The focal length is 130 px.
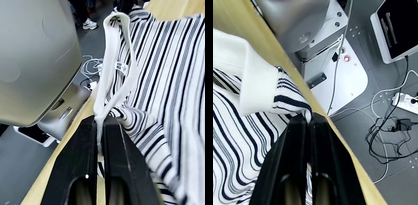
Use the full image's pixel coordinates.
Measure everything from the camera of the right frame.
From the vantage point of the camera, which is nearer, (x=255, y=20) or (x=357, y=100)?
(x=255, y=20)

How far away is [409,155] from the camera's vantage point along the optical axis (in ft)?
3.075

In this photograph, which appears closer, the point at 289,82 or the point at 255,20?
the point at 289,82

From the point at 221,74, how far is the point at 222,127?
0.166ft

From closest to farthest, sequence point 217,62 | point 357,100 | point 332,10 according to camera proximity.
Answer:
point 217,62, point 332,10, point 357,100

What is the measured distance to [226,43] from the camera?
0.111 meters

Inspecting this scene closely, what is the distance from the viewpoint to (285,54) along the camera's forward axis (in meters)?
0.149

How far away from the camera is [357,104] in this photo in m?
0.895

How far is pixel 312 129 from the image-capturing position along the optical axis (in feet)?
0.230

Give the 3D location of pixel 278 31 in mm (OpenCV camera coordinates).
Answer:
(-46, -87, 164)

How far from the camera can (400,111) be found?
0.941m

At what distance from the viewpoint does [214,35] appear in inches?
4.31

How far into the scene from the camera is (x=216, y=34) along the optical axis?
0.358 feet

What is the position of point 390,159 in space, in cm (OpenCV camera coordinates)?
(54.0, 41.2, 92.1)

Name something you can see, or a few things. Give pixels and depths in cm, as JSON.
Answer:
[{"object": "collar", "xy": [260, 87], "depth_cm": 8.4}, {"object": "power strip", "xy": [414, 105], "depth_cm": 93.8}]

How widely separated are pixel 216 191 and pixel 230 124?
0.070 meters

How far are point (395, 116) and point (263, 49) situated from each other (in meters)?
1.022
